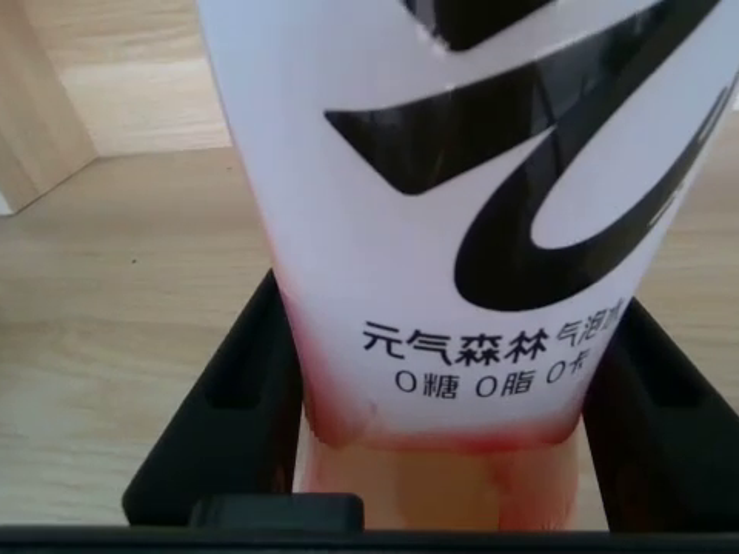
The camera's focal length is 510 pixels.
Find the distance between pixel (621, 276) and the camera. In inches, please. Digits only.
2.6
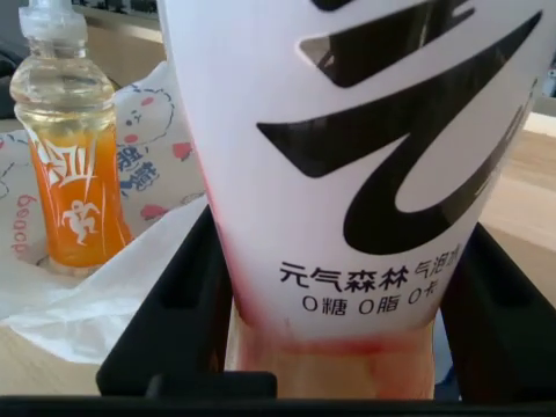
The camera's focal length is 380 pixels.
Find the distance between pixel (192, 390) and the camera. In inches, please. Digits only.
2.4
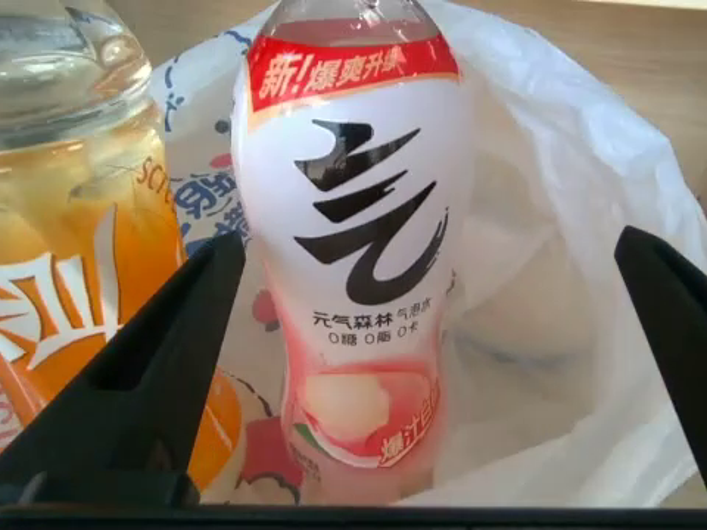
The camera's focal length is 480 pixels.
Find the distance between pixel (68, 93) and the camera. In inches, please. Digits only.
3.8
